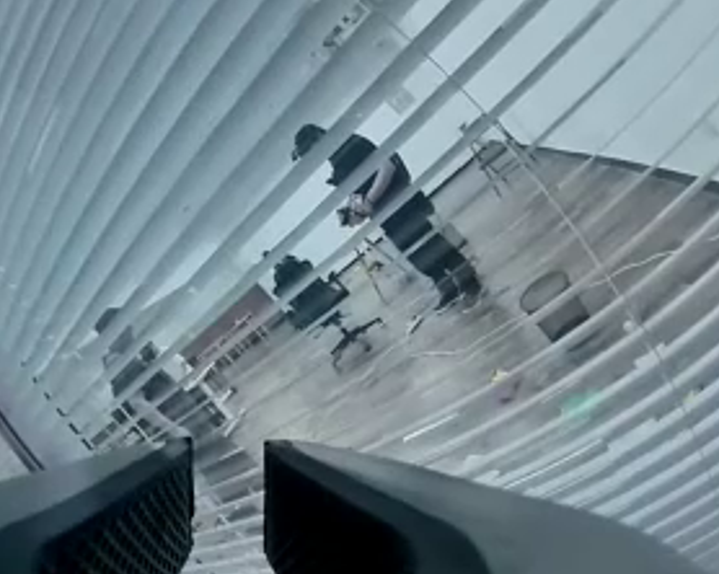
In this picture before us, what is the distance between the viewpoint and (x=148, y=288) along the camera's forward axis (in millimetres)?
232

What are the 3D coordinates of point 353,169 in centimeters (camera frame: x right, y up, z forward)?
(-0.2, 5.7, 18.8)

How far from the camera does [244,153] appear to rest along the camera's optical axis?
0.191m

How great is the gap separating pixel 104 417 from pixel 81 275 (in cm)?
14.0

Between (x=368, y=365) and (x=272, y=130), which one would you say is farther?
(x=368, y=365)

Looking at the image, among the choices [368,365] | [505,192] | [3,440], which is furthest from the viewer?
[3,440]

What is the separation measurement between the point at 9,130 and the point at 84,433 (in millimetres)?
289

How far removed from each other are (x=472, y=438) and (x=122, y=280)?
242 millimetres

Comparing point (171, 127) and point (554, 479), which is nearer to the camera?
point (171, 127)

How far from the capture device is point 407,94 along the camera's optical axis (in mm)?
171

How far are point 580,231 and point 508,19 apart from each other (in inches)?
3.85

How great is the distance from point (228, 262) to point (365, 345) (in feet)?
0.297

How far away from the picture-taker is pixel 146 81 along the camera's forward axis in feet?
0.586

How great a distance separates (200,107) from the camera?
0.600 ft

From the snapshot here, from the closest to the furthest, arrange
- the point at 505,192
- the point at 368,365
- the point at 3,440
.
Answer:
the point at 505,192, the point at 368,365, the point at 3,440

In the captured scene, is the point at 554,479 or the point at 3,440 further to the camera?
the point at 3,440

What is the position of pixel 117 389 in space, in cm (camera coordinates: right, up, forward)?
(-18.9, -9.0, 27.3)

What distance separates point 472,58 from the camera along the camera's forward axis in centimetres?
16.1

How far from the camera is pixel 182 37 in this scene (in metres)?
0.168

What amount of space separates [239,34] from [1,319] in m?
0.350

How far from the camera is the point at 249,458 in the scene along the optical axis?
27.0cm

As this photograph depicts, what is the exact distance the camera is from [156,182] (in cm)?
20.2

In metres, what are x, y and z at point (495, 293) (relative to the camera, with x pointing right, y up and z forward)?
(0.067, -0.004, 0.200)
